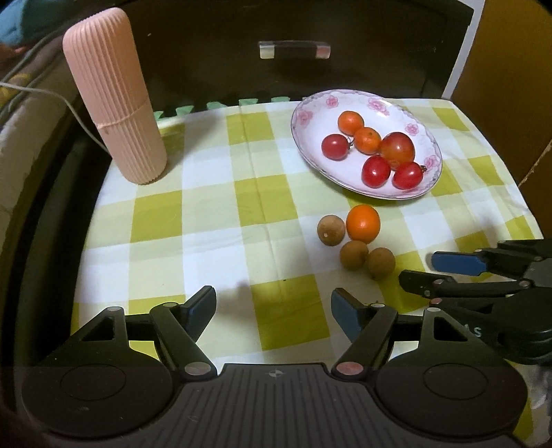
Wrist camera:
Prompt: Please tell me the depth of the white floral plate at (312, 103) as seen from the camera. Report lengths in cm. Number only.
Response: 28.5

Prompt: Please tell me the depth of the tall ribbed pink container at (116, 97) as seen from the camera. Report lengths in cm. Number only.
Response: 15.5

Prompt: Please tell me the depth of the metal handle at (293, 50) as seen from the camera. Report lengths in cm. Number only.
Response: 25.7

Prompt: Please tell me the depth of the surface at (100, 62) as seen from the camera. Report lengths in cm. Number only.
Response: 12.3

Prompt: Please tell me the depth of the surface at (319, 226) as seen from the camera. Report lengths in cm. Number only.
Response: 22.0

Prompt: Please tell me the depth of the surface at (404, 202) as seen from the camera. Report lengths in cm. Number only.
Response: 25.5

